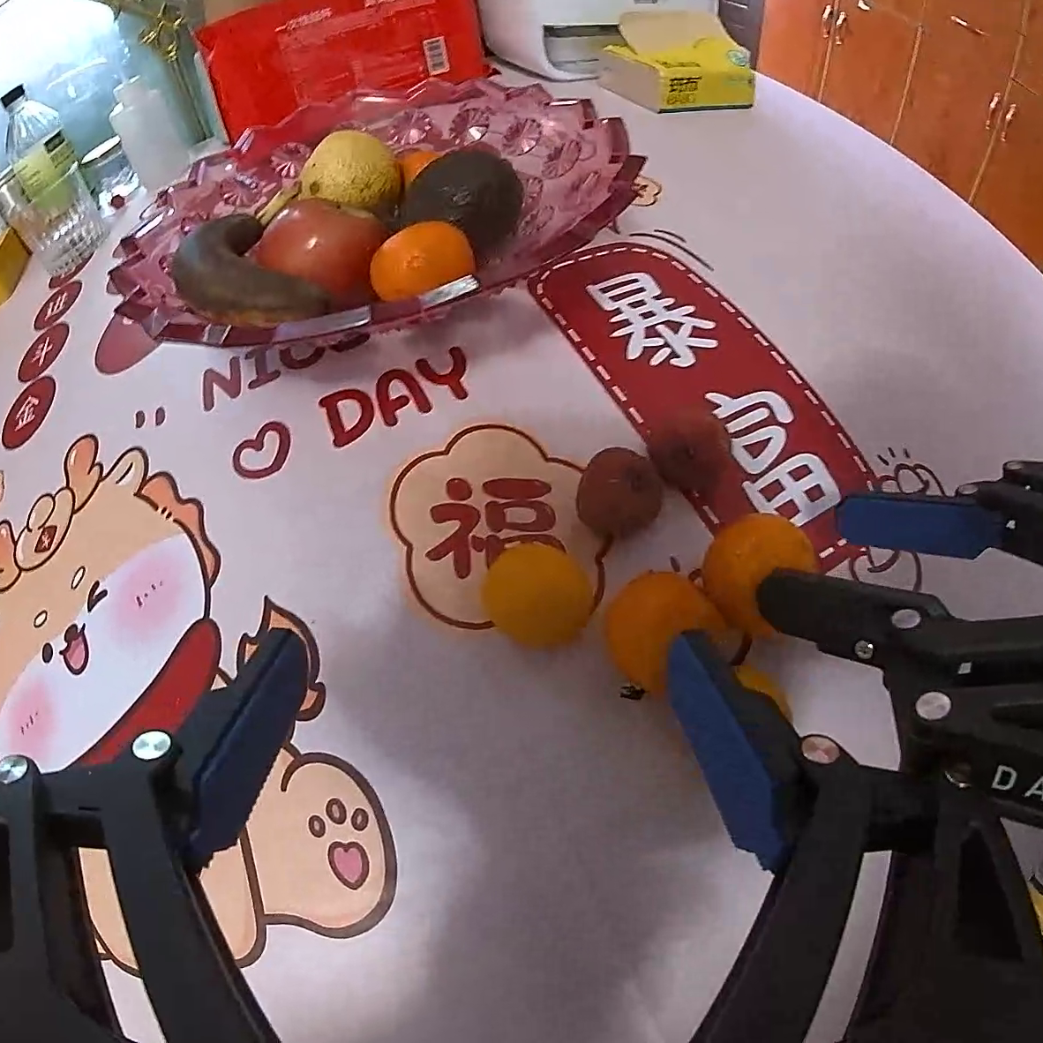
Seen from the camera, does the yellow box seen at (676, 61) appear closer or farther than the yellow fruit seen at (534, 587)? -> farther
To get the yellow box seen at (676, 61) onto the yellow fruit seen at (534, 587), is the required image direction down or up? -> down
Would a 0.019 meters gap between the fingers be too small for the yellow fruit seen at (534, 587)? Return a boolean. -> true
